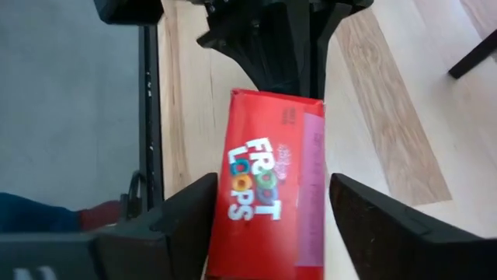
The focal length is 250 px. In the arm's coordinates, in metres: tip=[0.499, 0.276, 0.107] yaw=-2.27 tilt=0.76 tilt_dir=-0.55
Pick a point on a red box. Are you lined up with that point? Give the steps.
Red box: at (268, 229)
Where the gripper would land if lowered straight down: (275, 183)
Gap right in the image: about -0.001 m
Gap up in the image: about -0.020 m
Image right, in the arm's axes = (cos(yaw), sin(yaw)) = (cos(-2.27), sin(-2.27)) = (-0.644, -0.765)
Image up, in the arm's axes = (-sin(yaw), cos(yaw)) = (0.765, -0.644)
Move = gap right * image right + gap up * image up = -0.001 * (-0.644, -0.765) + (-0.020) * (0.765, -0.644) = (-0.015, 0.014) m
New position = tip + move = (0.499, 0.276) + (-0.015, 0.014) = (0.484, 0.290) m
Distance to move = sqrt((-0.015)^2 + 0.014^2) = 0.021 m
Lined up (within 0.02 m)? 0.021 >= 0.02, so no
